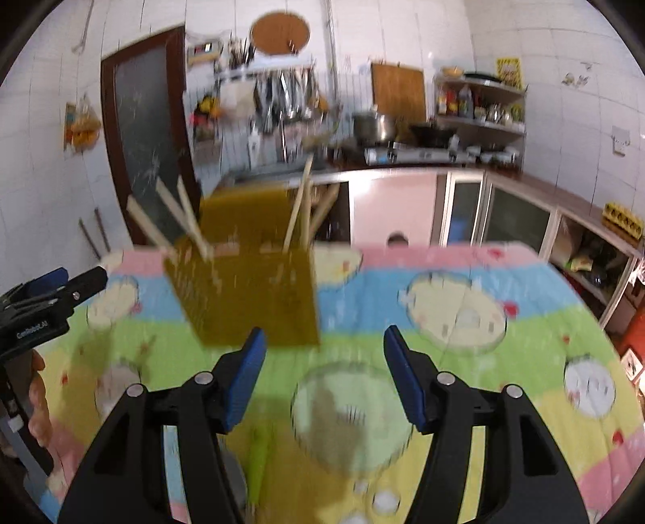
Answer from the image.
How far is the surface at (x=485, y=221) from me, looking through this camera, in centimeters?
About 132.1 centimeters.
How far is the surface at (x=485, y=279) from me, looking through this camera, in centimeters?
About 32.7 centimeters.
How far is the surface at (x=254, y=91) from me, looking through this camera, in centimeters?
About 112.5 centimeters.
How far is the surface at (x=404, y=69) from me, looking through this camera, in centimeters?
About 128.4 centimeters.
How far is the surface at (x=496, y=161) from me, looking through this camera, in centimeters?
About 132.8 centimeters.
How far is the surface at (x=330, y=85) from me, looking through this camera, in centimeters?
About 125.7 centimeters.
